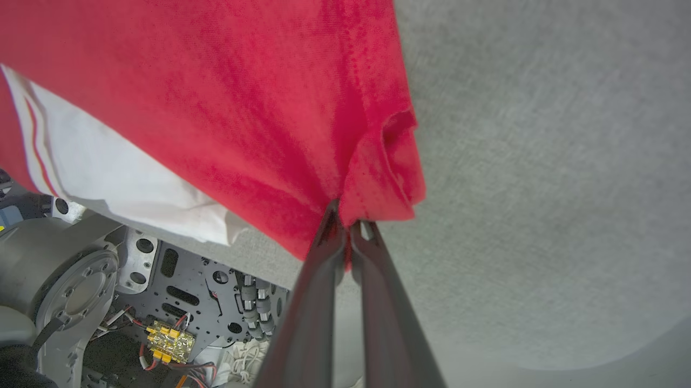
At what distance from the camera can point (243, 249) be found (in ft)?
0.551

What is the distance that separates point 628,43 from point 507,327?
0.161 m

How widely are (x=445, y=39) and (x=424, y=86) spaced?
0.019 m

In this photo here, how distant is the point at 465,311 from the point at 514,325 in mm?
35

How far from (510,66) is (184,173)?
149mm

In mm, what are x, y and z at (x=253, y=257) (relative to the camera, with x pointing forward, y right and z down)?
(169, -58, 42)

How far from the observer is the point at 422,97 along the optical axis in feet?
0.370

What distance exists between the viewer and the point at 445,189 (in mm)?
129

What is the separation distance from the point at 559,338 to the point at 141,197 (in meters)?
0.264

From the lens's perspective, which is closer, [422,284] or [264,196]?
[264,196]

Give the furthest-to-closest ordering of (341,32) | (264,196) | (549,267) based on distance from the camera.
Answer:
(549,267) → (264,196) → (341,32)

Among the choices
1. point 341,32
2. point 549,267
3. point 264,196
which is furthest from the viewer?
point 549,267

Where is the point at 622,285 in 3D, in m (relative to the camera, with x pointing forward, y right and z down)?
(0.143, 0.160, 0.054)

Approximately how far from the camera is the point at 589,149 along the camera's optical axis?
4.65 inches

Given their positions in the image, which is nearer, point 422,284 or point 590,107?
point 590,107

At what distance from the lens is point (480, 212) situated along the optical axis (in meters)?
0.132

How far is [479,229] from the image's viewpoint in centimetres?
13.6

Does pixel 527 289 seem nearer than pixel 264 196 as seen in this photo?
No

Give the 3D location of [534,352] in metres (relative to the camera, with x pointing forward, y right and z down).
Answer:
(0.172, 0.129, 0.109)

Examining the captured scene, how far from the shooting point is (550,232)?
0.133 metres

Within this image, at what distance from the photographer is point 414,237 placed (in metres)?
0.141

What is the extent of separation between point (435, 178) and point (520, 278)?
83 millimetres

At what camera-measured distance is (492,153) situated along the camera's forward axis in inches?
4.74
